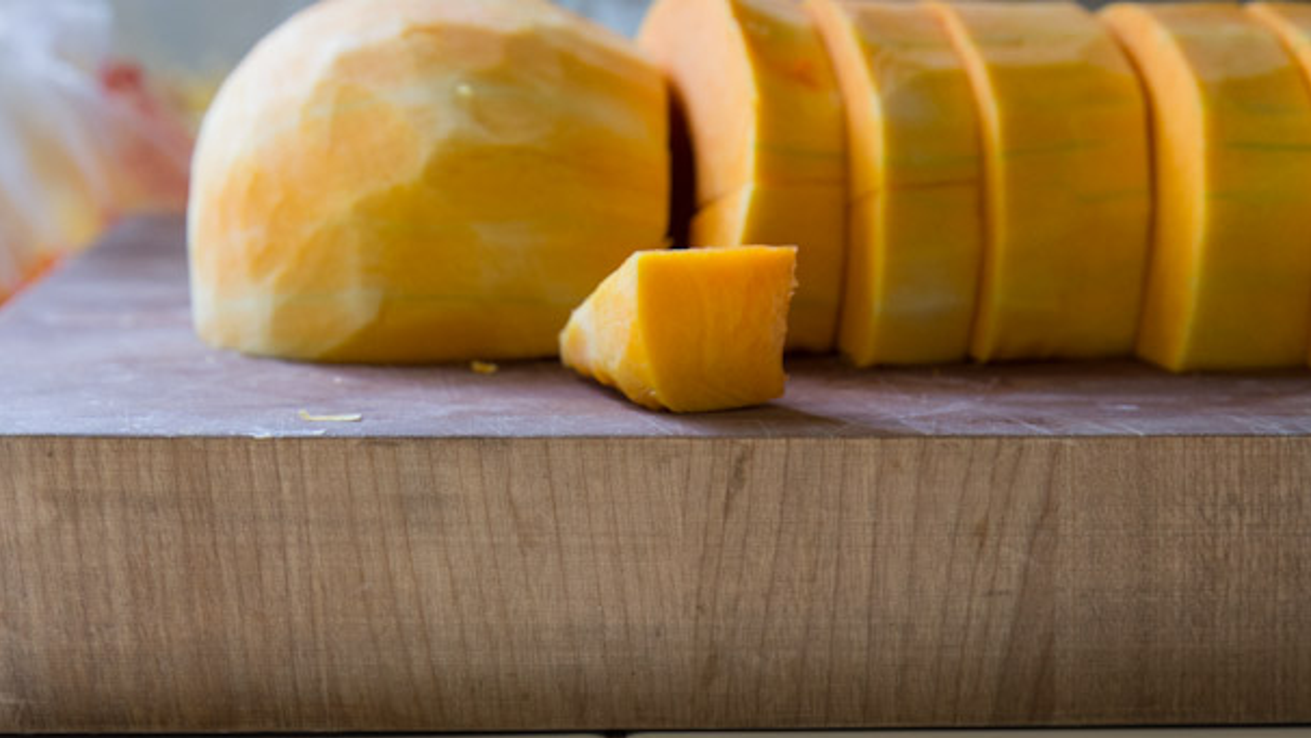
**i need the depth for the small squash cube**
18.0 in

**Next, the distance between pixel (40,546) and the small squash cube at (689,327).**
3.9 in

**the depth at pixel (1147,578)?**
18.1 in

**For the log: distance between pixel (554,89) and pixel (1147,578)?**
5.1 in

**please estimate depth for pixel (280,204)**
19.7 in

**What's the range from the camera to pixel (40,546)?**
17.7 in

**Checking: how far is pixel (554,89) from my camera right now?**
19.8 in

